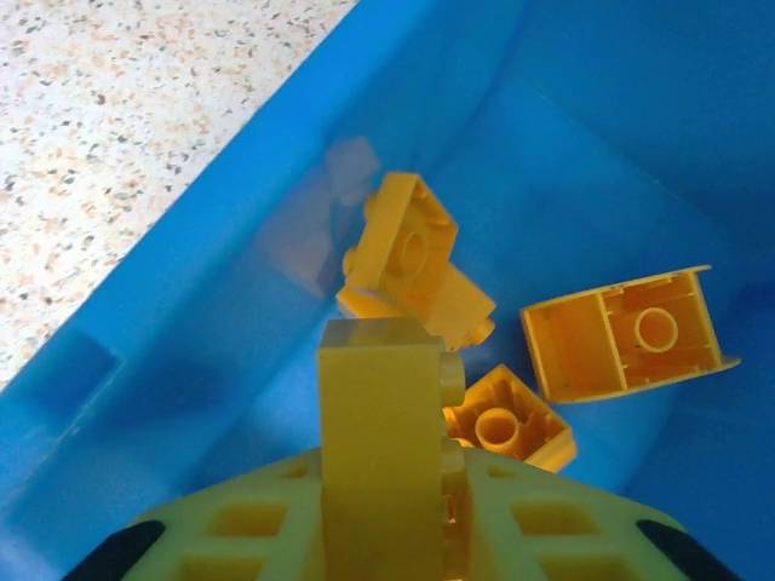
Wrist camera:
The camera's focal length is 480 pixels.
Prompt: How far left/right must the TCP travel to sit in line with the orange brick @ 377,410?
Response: I'd say 0.3 cm left.

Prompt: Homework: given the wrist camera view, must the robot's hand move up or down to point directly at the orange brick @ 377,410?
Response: Up, in the image.

